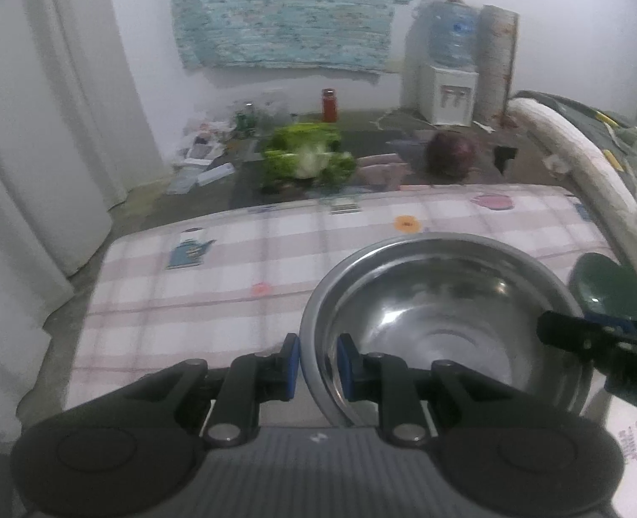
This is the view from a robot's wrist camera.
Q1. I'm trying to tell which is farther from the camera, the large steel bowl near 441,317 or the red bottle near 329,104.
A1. The red bottle, I'd say.

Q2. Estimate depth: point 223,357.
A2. 0.289 meters.

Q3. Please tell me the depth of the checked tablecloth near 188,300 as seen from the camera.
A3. That's 0.340 meters.

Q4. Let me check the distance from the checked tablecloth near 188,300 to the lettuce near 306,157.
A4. approx 0.319 meters

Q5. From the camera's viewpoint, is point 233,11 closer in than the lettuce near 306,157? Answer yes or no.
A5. no

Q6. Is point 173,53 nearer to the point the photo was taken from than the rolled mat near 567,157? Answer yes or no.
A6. no

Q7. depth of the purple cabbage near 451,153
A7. It's 0.504 meters away.

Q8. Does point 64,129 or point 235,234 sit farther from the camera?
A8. Point 64,129.

